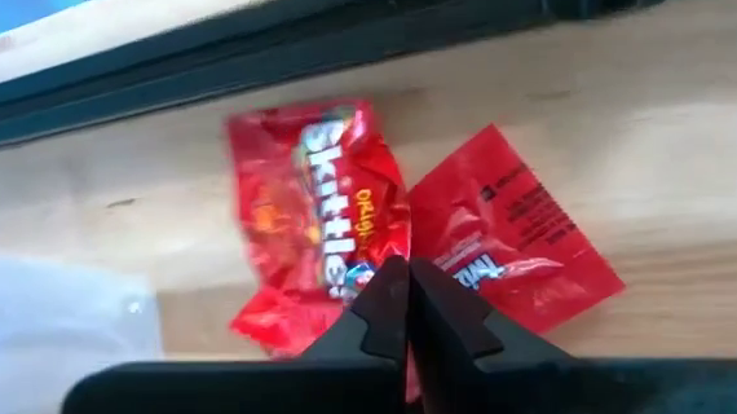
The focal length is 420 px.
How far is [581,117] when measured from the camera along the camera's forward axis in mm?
113

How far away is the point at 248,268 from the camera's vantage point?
0.162 m

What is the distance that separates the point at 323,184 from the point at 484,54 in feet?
0.195

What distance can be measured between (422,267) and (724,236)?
80mm

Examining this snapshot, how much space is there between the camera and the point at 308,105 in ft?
0.445

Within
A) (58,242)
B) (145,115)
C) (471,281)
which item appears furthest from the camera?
(58,242)

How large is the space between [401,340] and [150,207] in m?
0.145

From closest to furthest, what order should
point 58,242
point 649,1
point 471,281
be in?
1. point 649,1
2. point 471,281
3. point 58,242

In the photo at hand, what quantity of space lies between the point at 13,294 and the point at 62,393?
56 mm

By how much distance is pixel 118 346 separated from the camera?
0.193 metres

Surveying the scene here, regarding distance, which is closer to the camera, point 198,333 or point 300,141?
point 300,141

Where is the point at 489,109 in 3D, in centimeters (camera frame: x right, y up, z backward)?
(3.5, 2.8, -12.1)

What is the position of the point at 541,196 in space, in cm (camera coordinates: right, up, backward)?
(4.8, 0.3, -11.7)

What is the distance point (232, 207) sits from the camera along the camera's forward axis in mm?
159

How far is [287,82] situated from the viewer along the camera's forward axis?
13.9cm

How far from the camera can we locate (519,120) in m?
0.119

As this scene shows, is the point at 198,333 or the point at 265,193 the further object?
the point at 198,333

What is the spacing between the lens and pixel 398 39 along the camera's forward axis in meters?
0.120

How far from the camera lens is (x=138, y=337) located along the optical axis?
0.188 m

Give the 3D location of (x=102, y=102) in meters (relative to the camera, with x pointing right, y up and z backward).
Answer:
(-0.098, 0.038, -0.153)

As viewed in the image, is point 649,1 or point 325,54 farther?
point 325,54

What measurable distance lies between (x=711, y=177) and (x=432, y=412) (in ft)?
0.302

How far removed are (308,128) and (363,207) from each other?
0.030m
